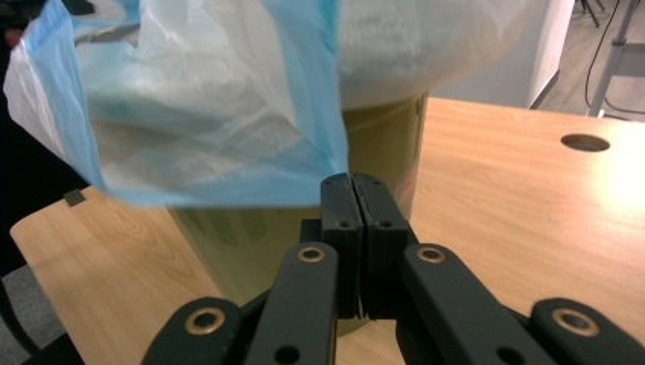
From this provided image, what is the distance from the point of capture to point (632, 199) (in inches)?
12.51

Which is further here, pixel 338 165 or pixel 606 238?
pixel 606 238

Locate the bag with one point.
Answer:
(198, 98)

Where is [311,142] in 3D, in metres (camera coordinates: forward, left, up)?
(0.118, 0.004, 0.014)

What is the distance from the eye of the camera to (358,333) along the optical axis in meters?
0.243

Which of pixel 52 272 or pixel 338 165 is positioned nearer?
pixel 338 165

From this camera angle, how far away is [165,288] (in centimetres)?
30.4

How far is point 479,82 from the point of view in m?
1.720

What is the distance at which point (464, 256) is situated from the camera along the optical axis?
289 mm

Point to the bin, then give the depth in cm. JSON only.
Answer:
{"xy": [385, 137], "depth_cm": 17.0}

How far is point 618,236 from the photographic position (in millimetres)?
284

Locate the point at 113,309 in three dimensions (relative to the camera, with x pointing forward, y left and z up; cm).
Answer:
(29.2, 18.5, -11.3)

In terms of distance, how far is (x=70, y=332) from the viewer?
27.9 centimetres

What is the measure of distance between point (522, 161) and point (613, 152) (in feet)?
0.337

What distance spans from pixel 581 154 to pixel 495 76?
4.867 ft

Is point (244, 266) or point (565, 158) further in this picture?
point (565, 158)

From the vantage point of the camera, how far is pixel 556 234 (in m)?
0.294

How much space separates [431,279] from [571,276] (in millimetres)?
270

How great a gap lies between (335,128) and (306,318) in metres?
0.071
